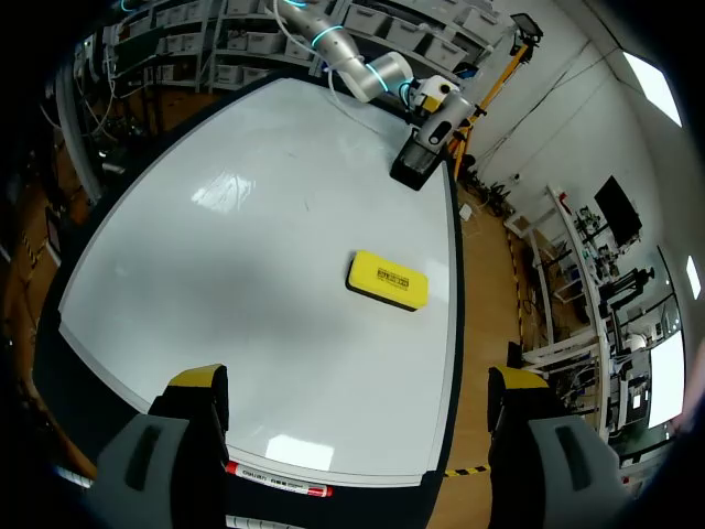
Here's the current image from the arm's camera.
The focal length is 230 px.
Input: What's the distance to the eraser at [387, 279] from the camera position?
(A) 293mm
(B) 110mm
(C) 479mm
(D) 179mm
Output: A
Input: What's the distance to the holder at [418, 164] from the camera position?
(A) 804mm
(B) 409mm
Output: B
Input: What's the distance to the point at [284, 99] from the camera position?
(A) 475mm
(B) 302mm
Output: A
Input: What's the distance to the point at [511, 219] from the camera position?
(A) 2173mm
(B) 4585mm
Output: A
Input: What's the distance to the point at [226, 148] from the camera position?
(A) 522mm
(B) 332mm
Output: B
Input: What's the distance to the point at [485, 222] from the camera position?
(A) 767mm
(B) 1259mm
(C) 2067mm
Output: C
